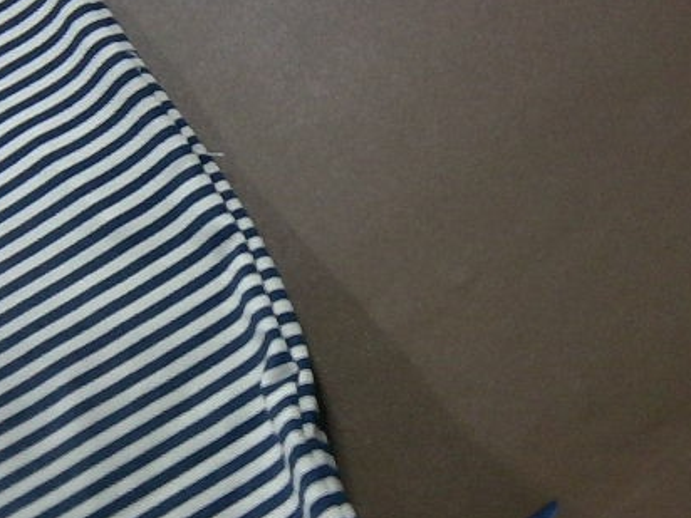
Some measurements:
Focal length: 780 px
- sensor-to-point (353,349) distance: 20.1 cm
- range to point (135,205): 20.7 cm
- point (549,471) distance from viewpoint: 19.3 cm
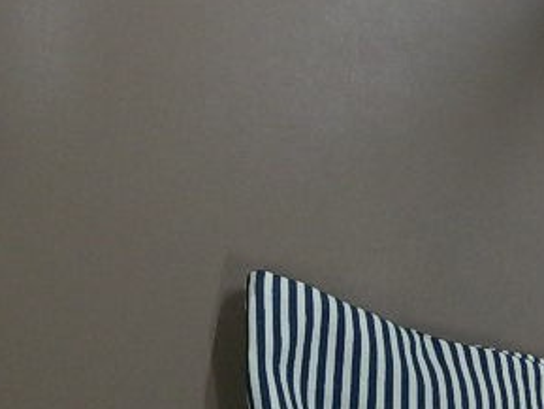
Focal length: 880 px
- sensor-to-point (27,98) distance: 33.5 cm
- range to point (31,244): 31.9 cm
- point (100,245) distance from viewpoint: 32.8 cm
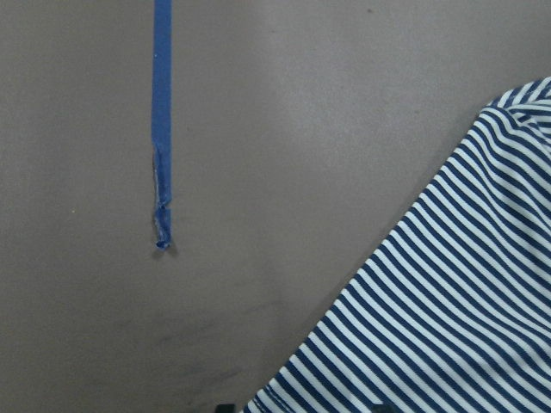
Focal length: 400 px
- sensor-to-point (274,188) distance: 20.1 cm
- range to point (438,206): 20.1 cm
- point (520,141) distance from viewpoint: 20.7 cm
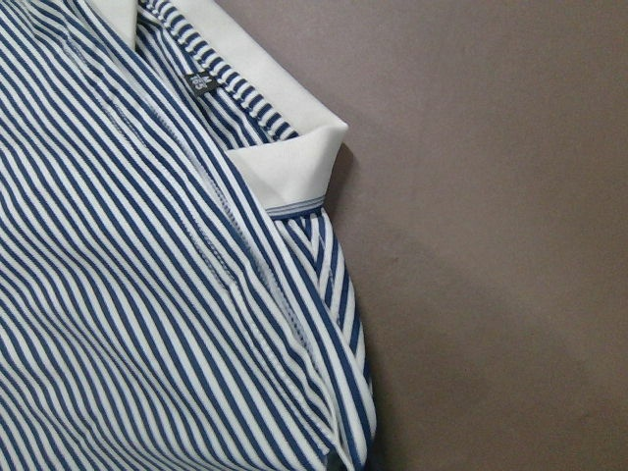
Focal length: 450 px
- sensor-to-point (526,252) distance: 21.2 cm
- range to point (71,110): 24.7 cm
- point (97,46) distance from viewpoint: 25.3 cm
